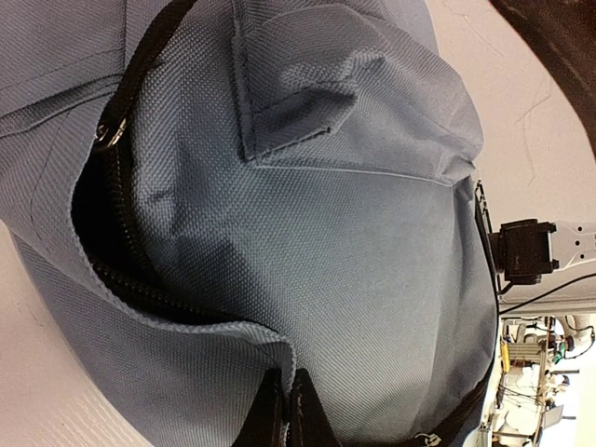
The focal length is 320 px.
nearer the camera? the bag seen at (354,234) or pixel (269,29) Pixel (269,29).
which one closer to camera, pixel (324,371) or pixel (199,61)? Pixel (199,61).
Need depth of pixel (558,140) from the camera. About 40.7 centimeters.
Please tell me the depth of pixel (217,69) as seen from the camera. About 8.2 centimeters.
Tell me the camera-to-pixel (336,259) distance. About 11.3 centimeters.
